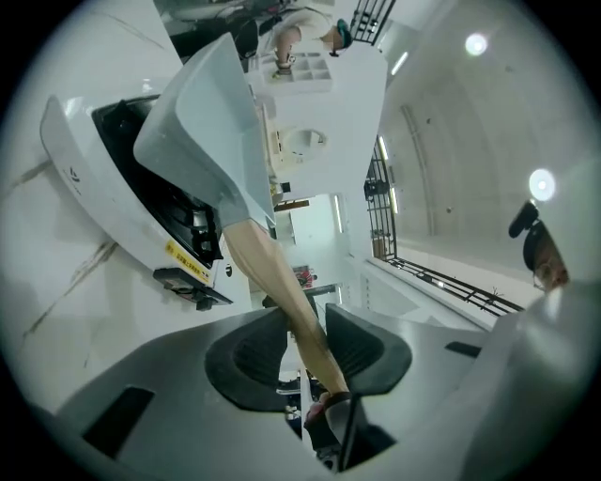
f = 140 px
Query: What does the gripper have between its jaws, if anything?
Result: A long, light brown handle-like piece
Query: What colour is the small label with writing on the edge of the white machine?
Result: The label is yellow.
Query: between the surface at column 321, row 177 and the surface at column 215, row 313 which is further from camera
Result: The surface at column 321, row 177, I'd say.
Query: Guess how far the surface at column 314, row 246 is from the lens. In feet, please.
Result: 14.9 ft, roughly.
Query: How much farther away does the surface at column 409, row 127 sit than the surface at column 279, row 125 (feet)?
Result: by 6.1 ft
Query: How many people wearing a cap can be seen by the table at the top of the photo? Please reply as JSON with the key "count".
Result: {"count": 1}
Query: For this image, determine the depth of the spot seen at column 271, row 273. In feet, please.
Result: It's 0.3 ft away.
